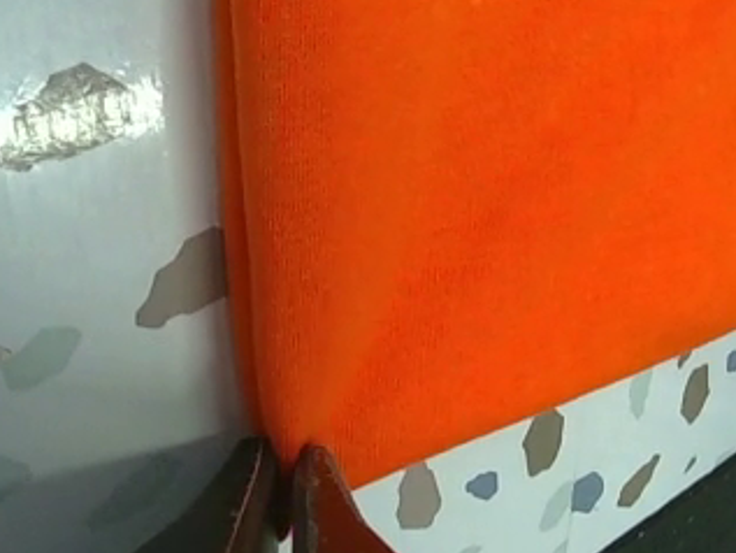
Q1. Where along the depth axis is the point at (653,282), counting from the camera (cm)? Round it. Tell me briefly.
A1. The estimated depth of the point at (653,282) from the camera is 19 cm.

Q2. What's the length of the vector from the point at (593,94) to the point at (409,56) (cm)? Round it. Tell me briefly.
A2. The point at (593,94) and the point at (409,56) are 5 cm apart.

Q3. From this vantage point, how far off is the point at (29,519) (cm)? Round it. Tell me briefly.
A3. The point at (29,519) lies at roughly 12 cm from the camera.

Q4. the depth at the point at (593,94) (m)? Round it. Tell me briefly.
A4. The estimated depth of the point at (593,94) from the camera is 0.16 m.

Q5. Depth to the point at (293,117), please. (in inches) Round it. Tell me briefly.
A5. In this image, the depth of the point at (293,117) is roughly 5 in.

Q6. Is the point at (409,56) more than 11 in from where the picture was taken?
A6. No

